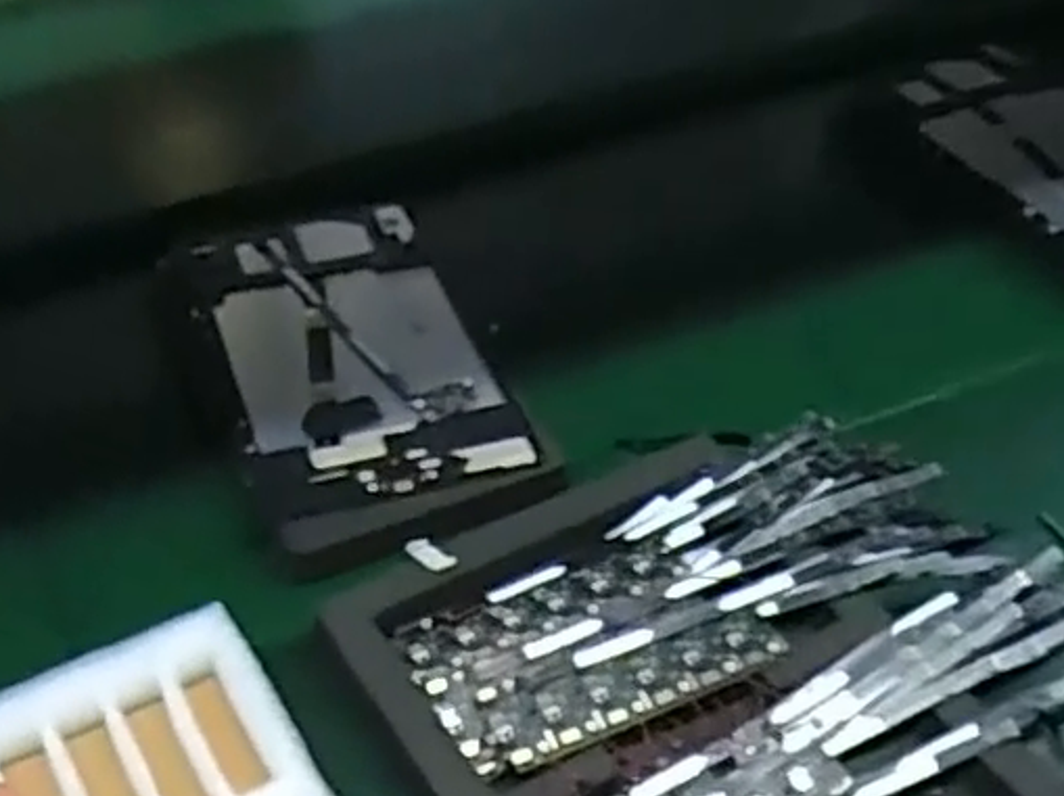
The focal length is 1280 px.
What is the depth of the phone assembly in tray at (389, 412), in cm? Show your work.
Endpoints: (291, 222), (432, 536)
Physical size ~ 18.9 cm
Size in pixels = sqrt((432 - 291)**2 + (536 - 222)**2) = 344 px
Depth = focal length * physical size / size in pixels = 1280 * 18.9 / 344 = 70.3 cm
